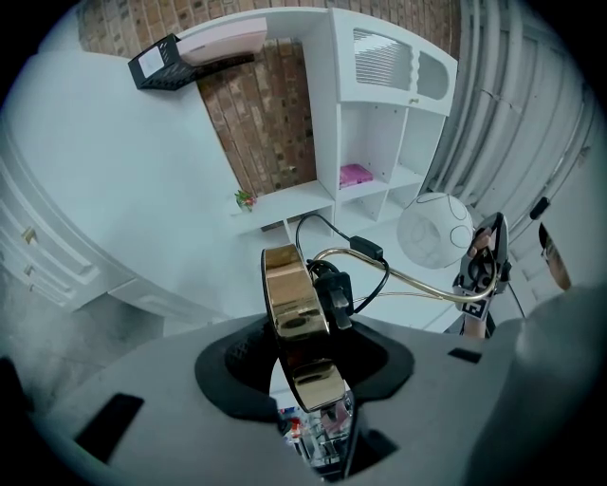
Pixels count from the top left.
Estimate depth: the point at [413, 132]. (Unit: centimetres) 62.5 centimetres
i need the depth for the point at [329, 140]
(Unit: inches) 19.1 inches
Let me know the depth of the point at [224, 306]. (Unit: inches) 15.1 inches
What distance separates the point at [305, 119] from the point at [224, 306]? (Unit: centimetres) 87.9 centimetres
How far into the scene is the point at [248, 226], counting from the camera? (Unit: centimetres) 62.6 centimetres
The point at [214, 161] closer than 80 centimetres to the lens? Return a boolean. True
